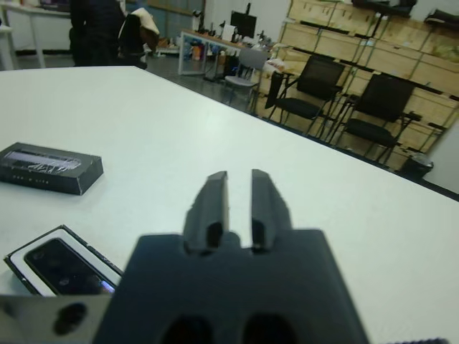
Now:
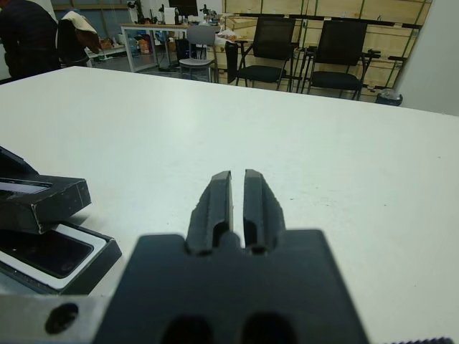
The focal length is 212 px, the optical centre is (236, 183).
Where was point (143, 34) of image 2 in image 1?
[199, 42]
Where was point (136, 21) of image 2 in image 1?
[196, 30]
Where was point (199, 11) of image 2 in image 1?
[255, 35]
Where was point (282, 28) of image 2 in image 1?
[330, 70]
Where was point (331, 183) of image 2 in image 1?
[358, 268]
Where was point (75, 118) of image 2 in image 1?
[125, 125]
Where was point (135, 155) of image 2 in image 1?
[174, 182]
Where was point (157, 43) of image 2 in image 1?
[209, 53]
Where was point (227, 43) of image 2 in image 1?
[275, 72]
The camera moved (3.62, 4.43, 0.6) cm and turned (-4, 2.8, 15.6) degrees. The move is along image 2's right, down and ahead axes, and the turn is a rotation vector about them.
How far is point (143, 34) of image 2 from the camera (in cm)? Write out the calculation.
Same point in image 1: (199, 42)
Lens distortion: small
Corrected for the turn = (199, 42) rotated by (4, -2.8, -15.6) degrees = (145, 35)
Parallax in x = 145 - 143 = 2 px, too small to triangulate
Estimated depth ≈ 352.2 cm
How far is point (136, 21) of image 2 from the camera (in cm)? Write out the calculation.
Same point in image 1: (196, 30)
Lens distortion: small
Corrected for the turn = (196, 30) rotated by (4, -2.8, -15.6) degrees = (138, 23)
Parallax in x = 138 - 136 = 2 px, too small to triangulate
Estimated depth ≈ 333.0 cm
